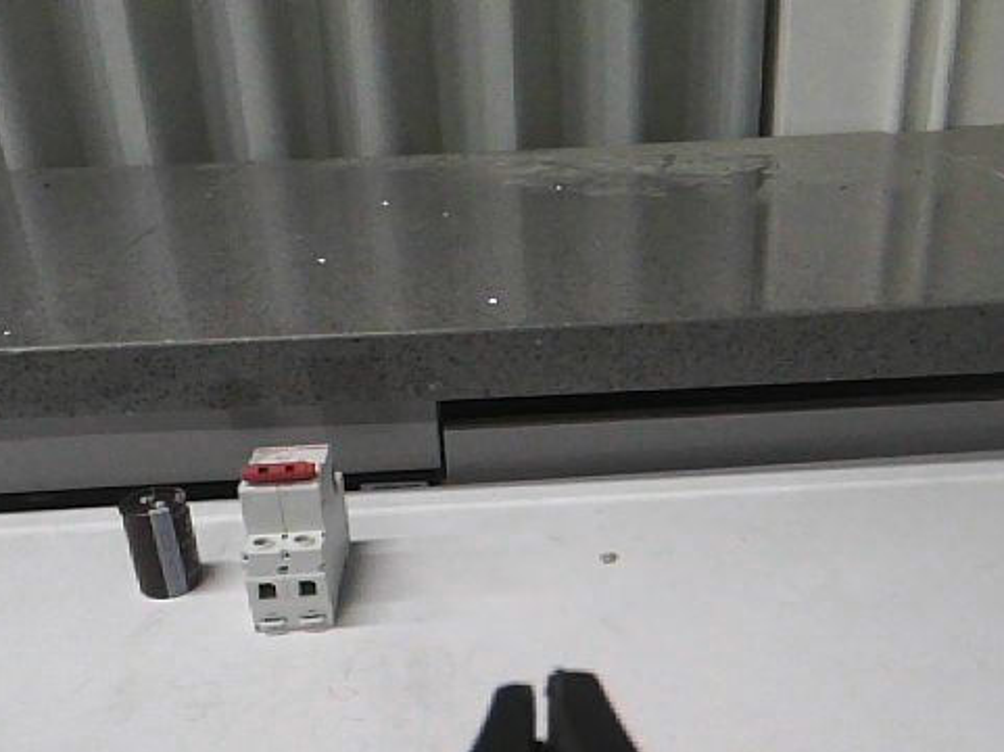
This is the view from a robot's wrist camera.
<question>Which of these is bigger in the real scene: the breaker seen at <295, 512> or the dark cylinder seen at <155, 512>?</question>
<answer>the breaker</answer>
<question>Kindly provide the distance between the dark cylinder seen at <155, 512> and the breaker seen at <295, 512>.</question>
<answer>2.9 inches</answer>
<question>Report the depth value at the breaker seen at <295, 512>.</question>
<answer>17.8 inches</answer>
